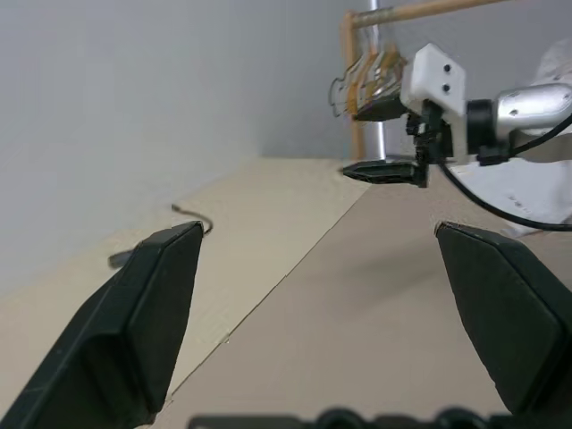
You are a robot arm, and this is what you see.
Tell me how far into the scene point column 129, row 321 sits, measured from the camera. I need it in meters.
About 0.061 m from the camera.
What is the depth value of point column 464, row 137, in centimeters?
I'd estimate 29.6 cm.
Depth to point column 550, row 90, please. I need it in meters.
It's 0.277 m away.
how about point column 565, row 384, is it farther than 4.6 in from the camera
no
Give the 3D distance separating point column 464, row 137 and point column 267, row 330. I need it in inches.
Around 10.1 in.
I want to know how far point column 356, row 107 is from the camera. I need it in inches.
Its depth is about 27.1 in.
